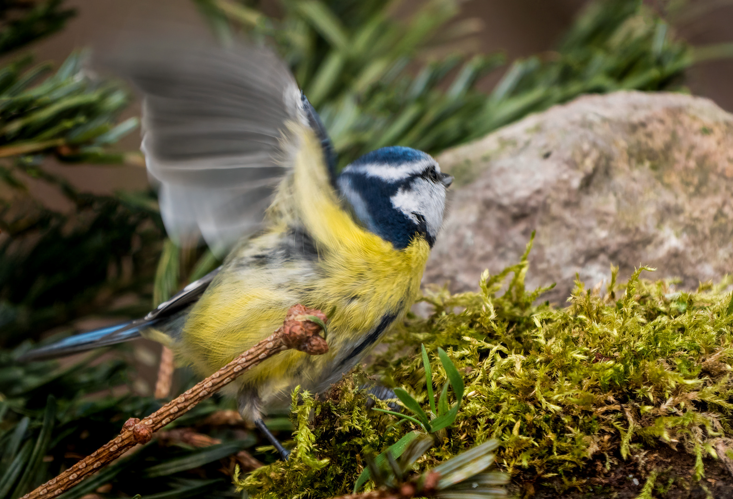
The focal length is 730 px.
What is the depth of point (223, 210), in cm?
19.4
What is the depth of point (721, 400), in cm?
14.3
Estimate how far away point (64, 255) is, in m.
0.233
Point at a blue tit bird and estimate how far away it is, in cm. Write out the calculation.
Pixel: (272, 220)
Edge pixels: (187, 47), (345, 372)
Span in the image = sqrt((345 - 187)^2 + (372 - 47)^2) = 361 px
Physical span ≈ 9.2 cm
Distance from the camera = focal length * physical span / span in the image = 730 * 9.2 / 361 = 18.6 cm
